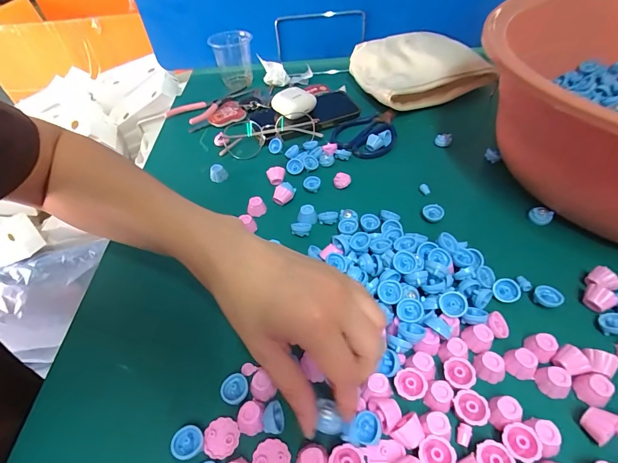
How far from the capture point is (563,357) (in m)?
0.237

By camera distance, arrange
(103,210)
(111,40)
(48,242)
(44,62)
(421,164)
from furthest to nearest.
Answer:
1. (111,40)
2. (44,62)
3. (48,242)
4. (421,164)
5. (103,210)

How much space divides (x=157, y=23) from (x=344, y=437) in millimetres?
649

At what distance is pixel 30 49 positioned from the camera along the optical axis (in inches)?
42.28

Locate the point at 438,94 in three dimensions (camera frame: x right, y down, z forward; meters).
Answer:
(0.180, -0.190, 0.482)

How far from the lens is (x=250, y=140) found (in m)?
0.452

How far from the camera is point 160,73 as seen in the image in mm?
767

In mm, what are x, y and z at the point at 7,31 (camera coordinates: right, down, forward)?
(-907, -601, 1043)

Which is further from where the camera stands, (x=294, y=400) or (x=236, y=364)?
(x=236, y=364)

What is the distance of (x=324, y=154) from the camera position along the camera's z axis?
41.5 centimetres

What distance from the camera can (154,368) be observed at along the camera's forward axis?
0.871 feet

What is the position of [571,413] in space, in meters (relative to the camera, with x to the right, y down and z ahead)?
(0.171, 0.118, 0.226)

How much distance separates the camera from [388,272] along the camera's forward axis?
27.8 centimetres

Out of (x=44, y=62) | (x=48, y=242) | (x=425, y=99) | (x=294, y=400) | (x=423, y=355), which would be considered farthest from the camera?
(x=44, y=62)

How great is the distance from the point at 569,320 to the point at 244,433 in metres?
0.257

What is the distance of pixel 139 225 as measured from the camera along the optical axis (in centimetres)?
25.7

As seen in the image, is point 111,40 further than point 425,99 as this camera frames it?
Yes

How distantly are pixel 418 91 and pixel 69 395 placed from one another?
487 millimetres

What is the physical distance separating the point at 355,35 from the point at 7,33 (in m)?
1.122

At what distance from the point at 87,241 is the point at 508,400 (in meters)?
0.802

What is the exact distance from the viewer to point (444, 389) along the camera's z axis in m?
0.227

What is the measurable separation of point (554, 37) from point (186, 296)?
511mm

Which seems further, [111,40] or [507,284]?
[111,40]
